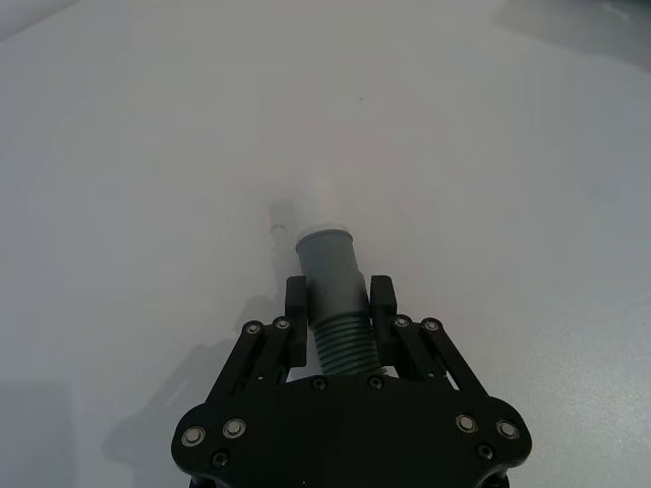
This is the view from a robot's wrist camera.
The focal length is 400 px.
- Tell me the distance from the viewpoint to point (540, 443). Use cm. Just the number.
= 15.1
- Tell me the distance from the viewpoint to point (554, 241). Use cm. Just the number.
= 18.7
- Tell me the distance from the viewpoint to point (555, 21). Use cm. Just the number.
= 26.3
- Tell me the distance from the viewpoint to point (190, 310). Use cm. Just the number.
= 16.2
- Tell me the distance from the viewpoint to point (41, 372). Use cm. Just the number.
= 14.8
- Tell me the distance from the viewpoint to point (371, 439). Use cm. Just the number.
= 9.6
